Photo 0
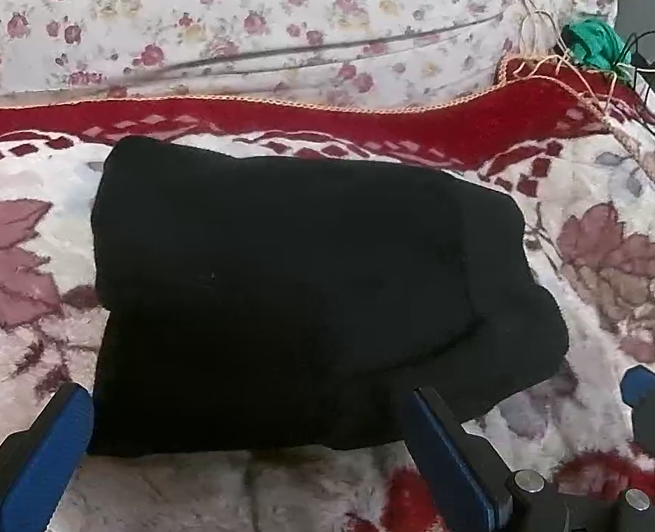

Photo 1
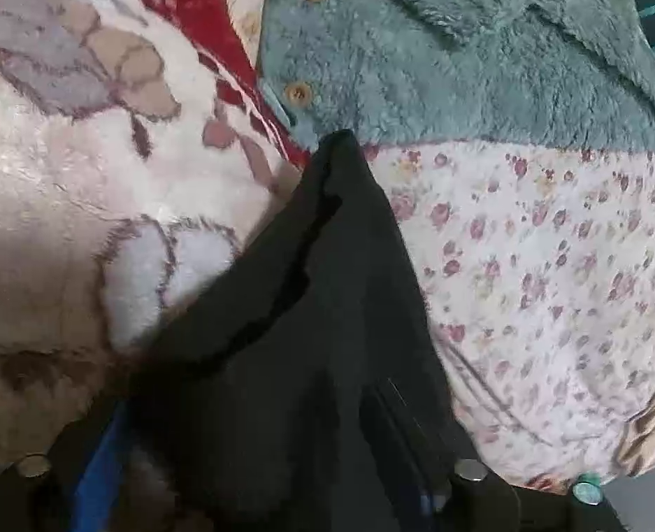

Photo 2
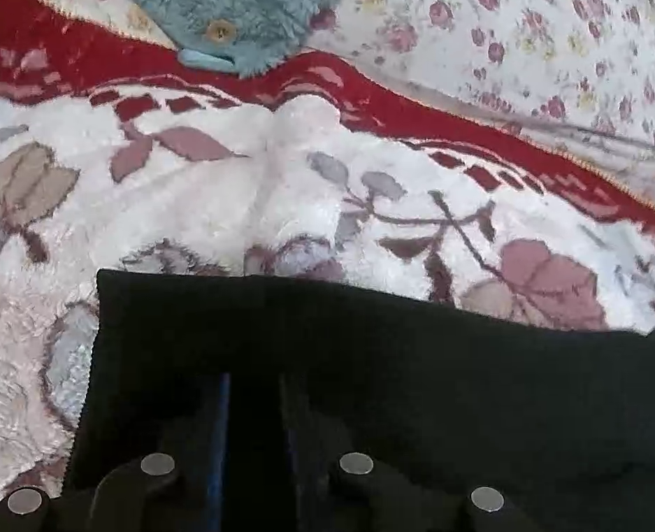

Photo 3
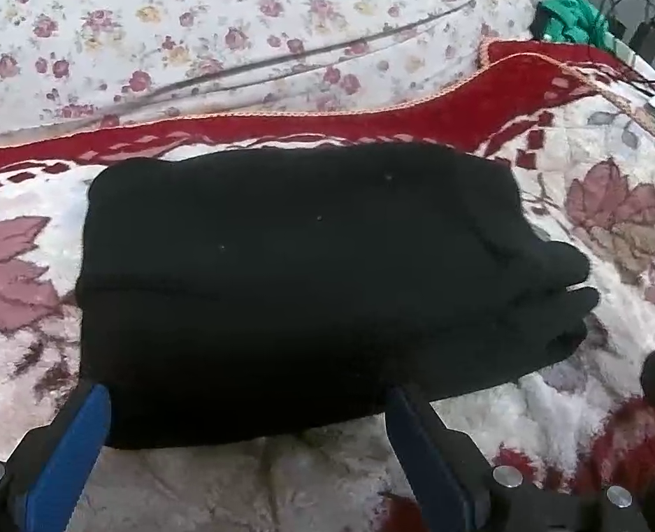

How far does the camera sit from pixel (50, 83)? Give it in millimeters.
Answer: approximately 363 mm
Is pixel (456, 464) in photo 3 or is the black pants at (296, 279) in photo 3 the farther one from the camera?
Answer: the black pants at (296, 279) in photo 3
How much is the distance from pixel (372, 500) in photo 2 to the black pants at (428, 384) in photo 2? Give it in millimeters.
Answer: approximately 77 mm
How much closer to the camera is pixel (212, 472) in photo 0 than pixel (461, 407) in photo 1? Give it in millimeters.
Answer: 438 mm
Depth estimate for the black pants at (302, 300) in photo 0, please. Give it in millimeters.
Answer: approximately 166 mm
